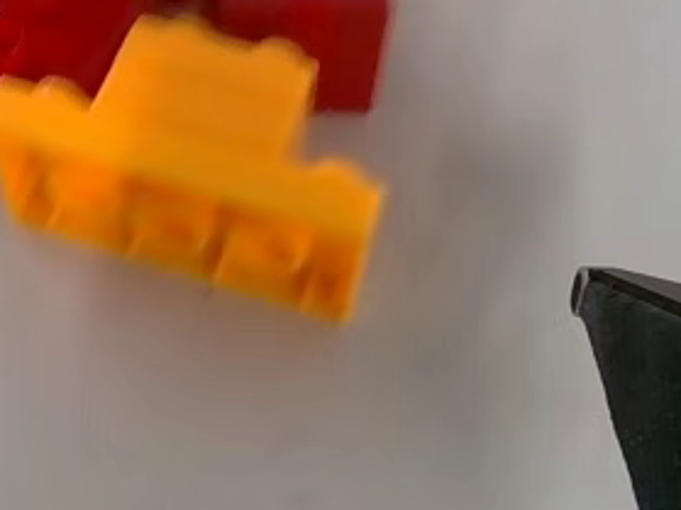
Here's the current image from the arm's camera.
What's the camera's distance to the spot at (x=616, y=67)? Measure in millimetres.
The camera is 172 millimetres from the spot at (x=616, y=67).

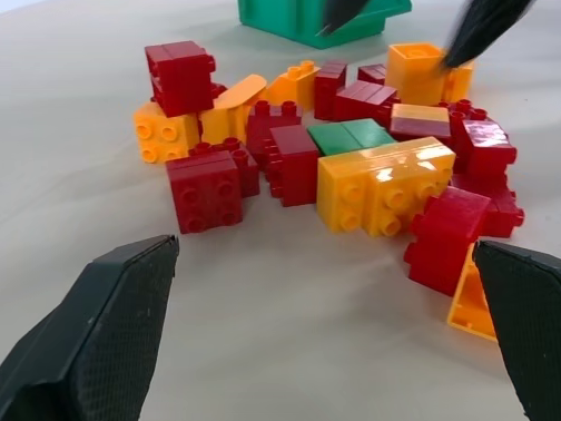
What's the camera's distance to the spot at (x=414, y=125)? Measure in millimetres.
The camera is 252 millimetres from the spot at (x=414, y=125).

